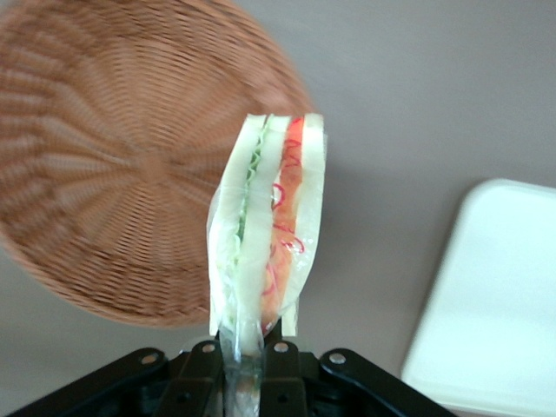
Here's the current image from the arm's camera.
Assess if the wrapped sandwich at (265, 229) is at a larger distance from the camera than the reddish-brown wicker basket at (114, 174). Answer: no
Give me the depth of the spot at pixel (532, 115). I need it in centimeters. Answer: approximately 30.9 centimeters
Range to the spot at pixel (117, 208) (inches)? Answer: approximately 12.8 inches
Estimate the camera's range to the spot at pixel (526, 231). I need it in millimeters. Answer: approximately 338 millimeters
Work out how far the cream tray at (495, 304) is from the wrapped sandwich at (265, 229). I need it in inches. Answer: approximately 13.6 inches
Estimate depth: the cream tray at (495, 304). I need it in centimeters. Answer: approximately 36.2 centimeters
